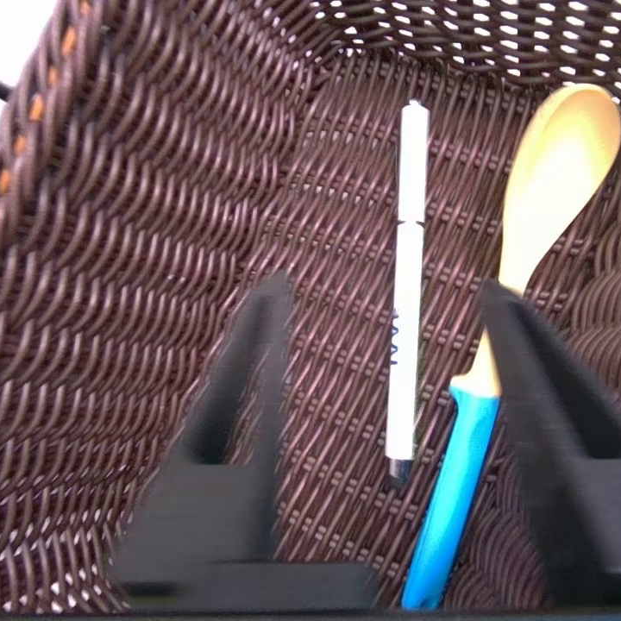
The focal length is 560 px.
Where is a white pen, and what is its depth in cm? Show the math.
Location: (408, 285)
Endpoints: (398, 486), (415, 100)
Size in pixels = √((415 − 398)² + (486 − 100)²) = 386 px
Actual size ≈ 14.5 cm
Distance from the camera = focal length × actual size / size in pixels = 560 × 14.5 / 386 = 21.0 cm
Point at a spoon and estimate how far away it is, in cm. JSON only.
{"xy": [532, 251], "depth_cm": 18.8}
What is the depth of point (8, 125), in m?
0.147
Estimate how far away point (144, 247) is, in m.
0.190
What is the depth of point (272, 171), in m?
0.227
